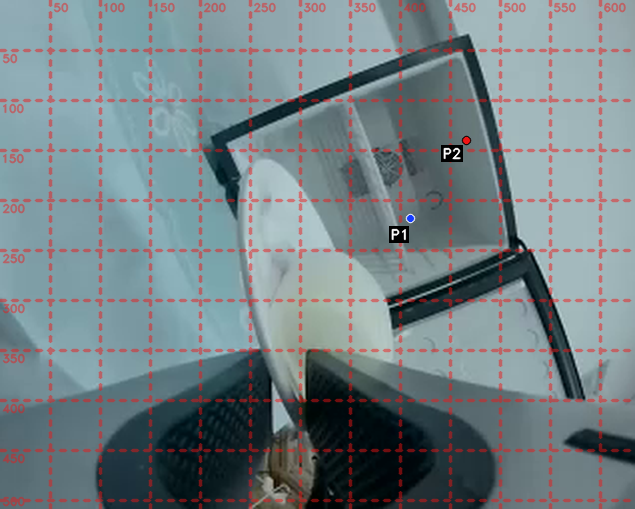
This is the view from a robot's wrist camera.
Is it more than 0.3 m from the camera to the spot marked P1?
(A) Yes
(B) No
(A)
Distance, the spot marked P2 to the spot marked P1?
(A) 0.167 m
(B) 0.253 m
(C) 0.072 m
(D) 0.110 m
(B)
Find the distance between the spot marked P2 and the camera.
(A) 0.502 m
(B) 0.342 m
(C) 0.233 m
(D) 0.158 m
(A)
